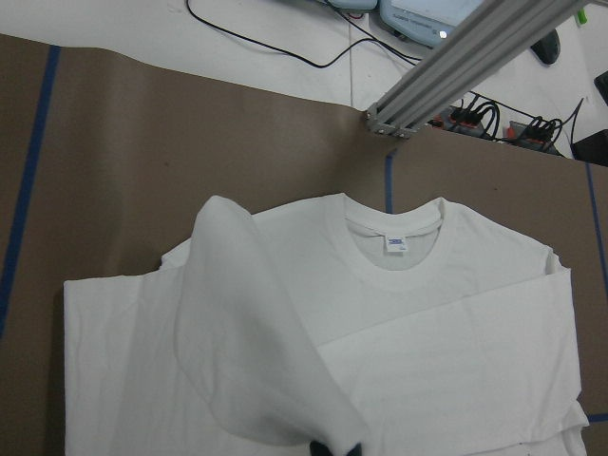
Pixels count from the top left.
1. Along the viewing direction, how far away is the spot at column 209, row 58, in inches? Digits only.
25.4
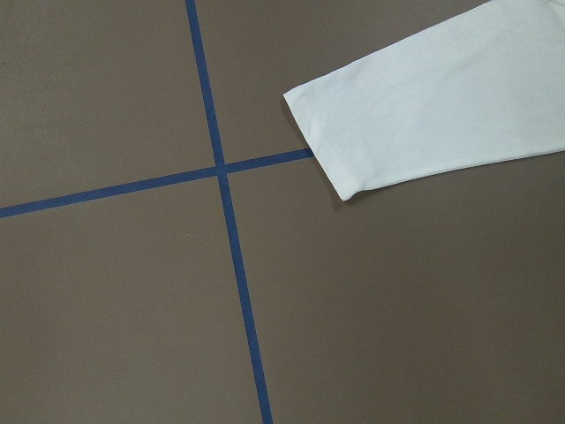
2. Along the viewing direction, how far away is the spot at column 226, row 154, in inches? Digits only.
16.8
